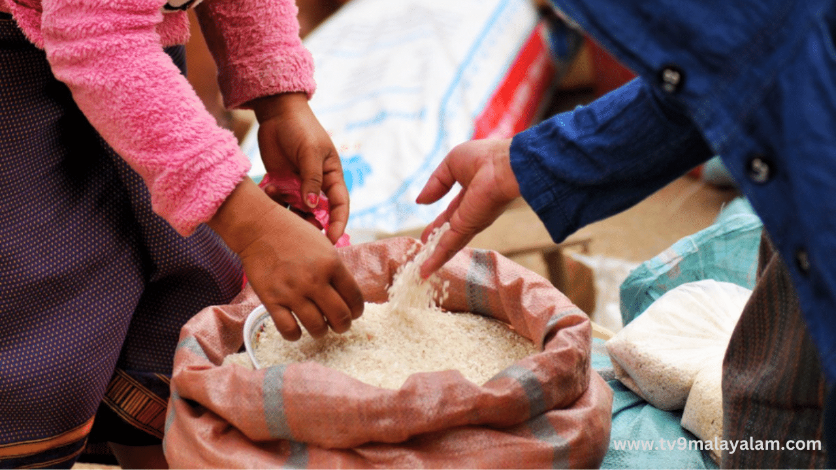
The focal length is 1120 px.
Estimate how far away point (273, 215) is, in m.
1.159
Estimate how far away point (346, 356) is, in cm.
120.8
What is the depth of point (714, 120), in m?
0.889
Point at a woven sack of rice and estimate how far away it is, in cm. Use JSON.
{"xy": [411, 411], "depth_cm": 104.8}
